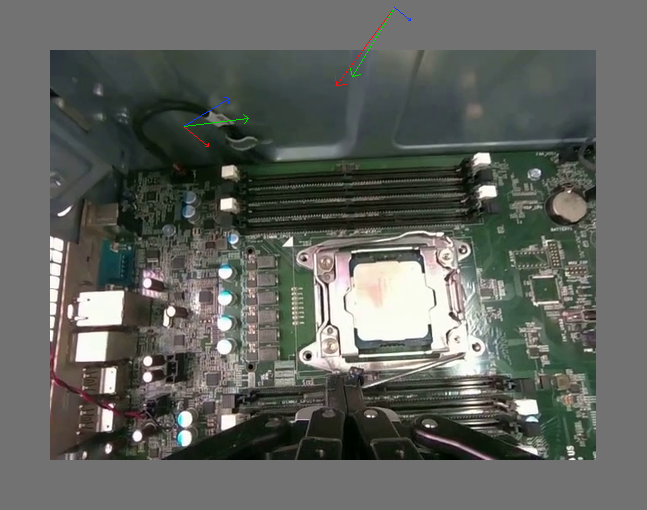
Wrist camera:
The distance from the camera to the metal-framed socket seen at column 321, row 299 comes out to 7.7 in.
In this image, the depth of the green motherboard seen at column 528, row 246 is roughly 8.0 in.
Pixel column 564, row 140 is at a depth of 8.3 in.
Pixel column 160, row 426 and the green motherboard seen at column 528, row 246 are 9.3 in apart.
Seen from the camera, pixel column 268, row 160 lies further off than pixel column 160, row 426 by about 1.4 in.
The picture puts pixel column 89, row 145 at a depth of 5.8 in.
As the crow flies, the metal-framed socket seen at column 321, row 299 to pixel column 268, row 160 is 3.8 in.
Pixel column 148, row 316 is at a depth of 7.7 in.
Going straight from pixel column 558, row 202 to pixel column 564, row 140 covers 1.6 in.
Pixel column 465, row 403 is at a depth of 7.1 in.
